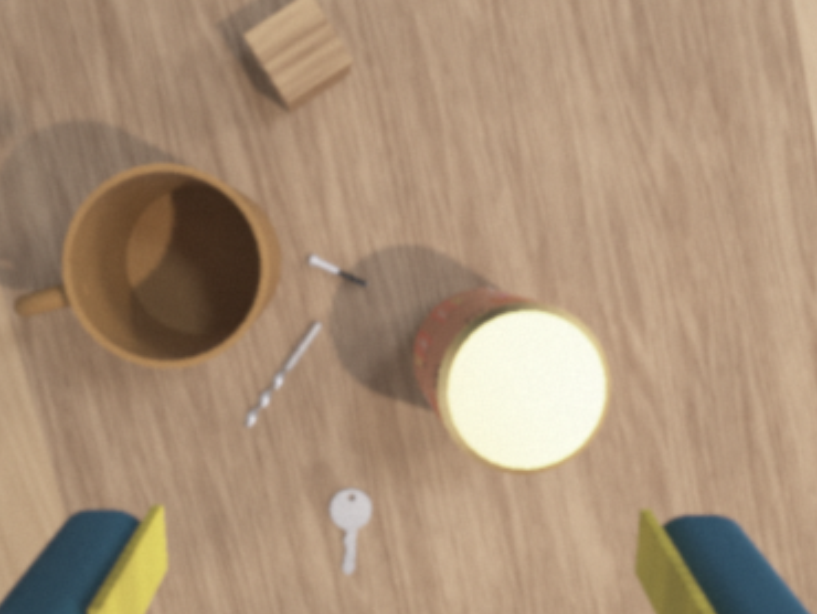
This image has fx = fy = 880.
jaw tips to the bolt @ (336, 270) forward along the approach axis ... 0.34 m
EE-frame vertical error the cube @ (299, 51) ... Up: 0.08 m
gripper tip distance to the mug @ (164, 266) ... 0.36 m
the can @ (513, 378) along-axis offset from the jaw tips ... 0.24 m
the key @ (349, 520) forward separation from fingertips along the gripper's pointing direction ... 0.32 m
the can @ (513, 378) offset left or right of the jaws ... Right: 0.05 m
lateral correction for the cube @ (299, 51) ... Left
